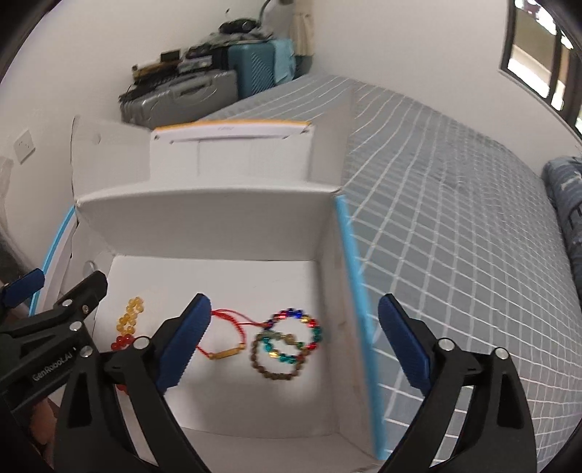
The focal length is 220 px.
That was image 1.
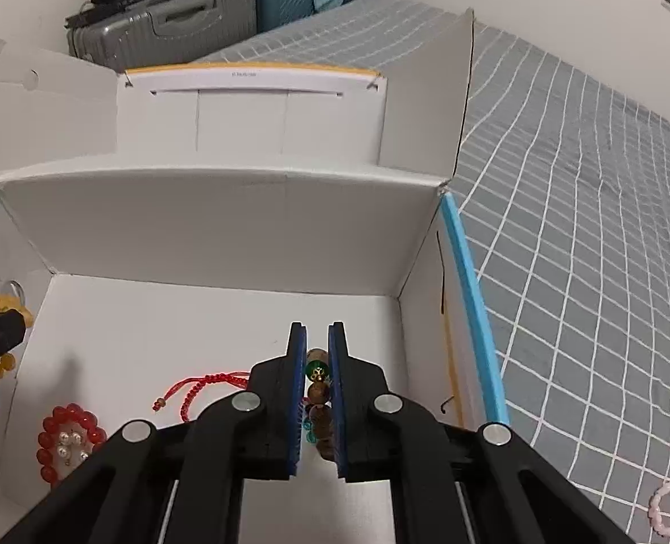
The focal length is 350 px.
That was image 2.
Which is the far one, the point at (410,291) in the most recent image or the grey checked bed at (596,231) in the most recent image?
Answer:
My answer is the grey checked bed at (596,231) in the most recent image.
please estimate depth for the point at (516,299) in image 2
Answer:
It's about 305 mm away.
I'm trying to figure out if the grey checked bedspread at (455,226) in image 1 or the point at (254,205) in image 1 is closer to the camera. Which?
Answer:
It's the point at (254,205) in image 1.
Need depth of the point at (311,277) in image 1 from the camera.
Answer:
Roughly 285 mm from the viewpoint.
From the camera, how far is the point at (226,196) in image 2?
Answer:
It's 199 mm away.
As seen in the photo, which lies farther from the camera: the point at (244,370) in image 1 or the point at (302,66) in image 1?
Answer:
I'd go with the point at (302,66) in image 1.
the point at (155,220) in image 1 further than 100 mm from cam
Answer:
Yep.
